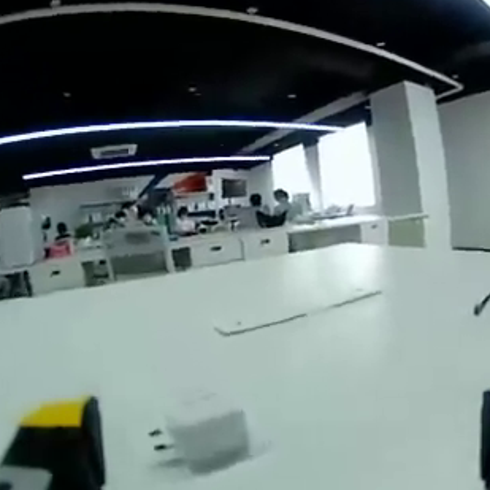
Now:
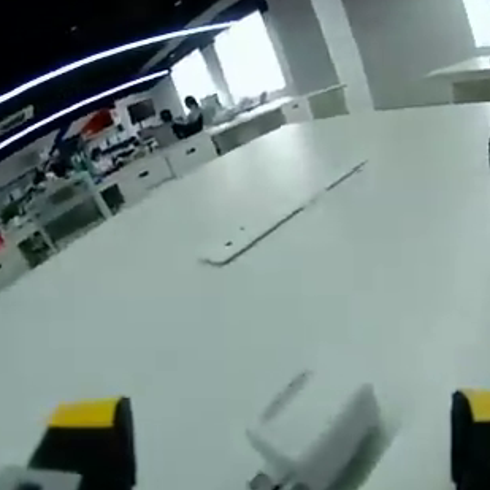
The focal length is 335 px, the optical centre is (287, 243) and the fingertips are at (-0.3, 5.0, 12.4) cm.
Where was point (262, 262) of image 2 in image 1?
[254, 341]
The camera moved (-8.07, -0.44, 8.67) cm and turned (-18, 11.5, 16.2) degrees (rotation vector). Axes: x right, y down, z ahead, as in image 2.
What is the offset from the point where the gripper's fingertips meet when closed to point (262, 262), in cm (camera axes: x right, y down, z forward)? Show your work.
In image 1: (254, 341)
Lens distortion: small
With the camera's turn undone = (254, 341) rotated by (18, -11.5, -16.2) degrees = (201, 250)
Shift in x = 201 − 262 = -61 px
Pixels from centre = 201 − 287 = -86 px
Depth = (focal length × move right − pixels from centre × move ahead) ÷ shift = (335 × (-8.07) − (-86) × 8.67) ÷ (-61) = (-2703.45 − (-745.62)) ÷ (-61) = -1957.83 ÷ (-61) = 32.1 cm
Right of the camera = (x − centre x) × depth ÷ focal length = (262 − 287) × 32.1 ÷ 335 = -2.4 cm
Down from the camera = (y − centre y) × depth ÷ focal length = (262 − 243) × 32.1 ÷ 335 = 1.8 cm
Offset = (right, down, depth) − fingertips = (-2.4, 1.8, 32.1) − (-0.3, 5.0, 12.4) = (-2.1, -3.2, 19.7) cm
Between the fingers? no
